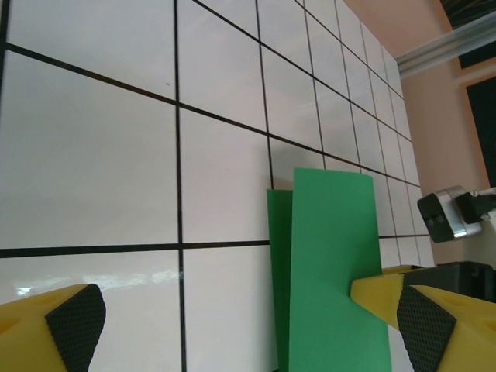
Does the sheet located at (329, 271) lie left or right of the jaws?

right

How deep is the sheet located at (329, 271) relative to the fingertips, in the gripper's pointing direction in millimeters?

113

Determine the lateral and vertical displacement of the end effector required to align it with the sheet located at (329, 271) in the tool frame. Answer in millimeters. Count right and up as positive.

62, -89

